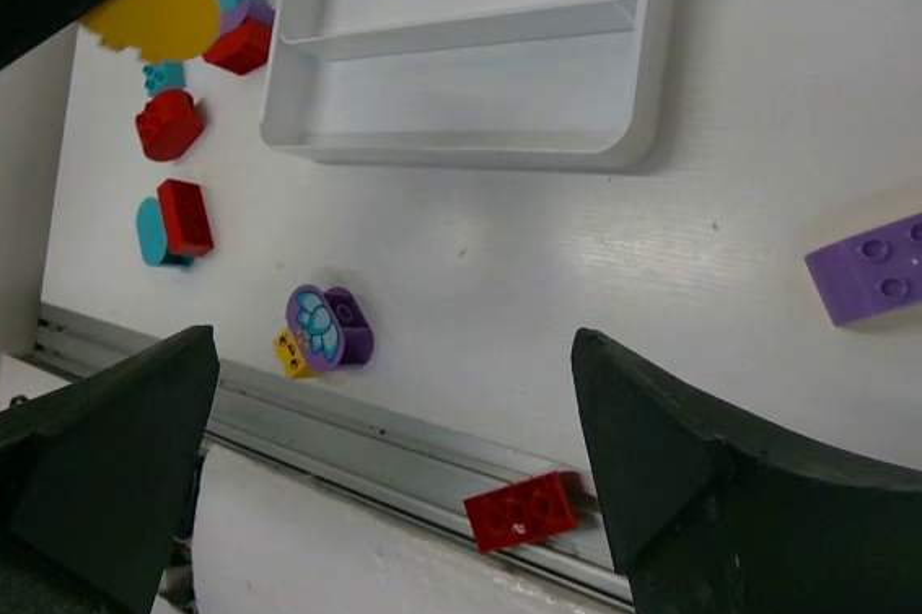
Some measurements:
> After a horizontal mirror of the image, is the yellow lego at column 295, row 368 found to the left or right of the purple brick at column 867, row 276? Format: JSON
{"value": "right"}
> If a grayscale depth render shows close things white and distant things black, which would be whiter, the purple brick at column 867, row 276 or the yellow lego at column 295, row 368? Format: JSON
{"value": "the purple brick"}
